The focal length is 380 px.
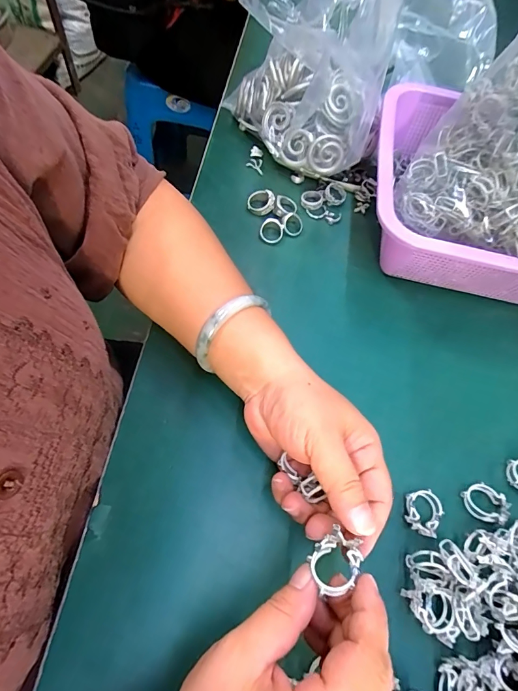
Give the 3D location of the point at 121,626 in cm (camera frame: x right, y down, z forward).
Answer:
(-8.5, 17.4, 23.8)

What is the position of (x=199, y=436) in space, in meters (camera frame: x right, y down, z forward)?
(-0.046, 0.071, 0.297)

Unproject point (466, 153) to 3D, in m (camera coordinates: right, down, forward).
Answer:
(0.180, -0.167, 0.333)

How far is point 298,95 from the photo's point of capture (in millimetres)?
396

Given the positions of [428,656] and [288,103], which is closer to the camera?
[428,656]

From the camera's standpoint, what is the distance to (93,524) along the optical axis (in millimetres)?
259

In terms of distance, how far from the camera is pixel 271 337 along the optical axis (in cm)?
25.9

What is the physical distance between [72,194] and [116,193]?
26 millimetres

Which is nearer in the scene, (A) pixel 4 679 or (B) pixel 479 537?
(A) pixel 4 679

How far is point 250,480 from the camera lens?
287mm

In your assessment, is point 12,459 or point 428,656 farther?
point 428,656

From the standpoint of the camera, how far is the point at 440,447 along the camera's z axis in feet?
1.043

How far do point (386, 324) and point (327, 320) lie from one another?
5.6 cm

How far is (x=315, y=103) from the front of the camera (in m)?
0.385

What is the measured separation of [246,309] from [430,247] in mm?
155

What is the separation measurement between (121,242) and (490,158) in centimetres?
30.0

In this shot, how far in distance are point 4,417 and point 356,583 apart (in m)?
0.189

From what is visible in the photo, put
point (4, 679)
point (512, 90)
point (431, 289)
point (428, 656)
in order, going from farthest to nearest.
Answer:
point (431, 289) → point (512, 90) → point (428, 656) → point (4, 679)

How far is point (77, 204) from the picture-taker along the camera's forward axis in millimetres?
243

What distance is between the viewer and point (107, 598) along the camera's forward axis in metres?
0.244

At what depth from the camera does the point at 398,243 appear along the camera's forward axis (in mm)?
310

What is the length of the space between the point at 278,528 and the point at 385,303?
22.1 centimetres

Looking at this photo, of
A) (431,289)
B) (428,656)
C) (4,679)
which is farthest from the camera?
(431,289)
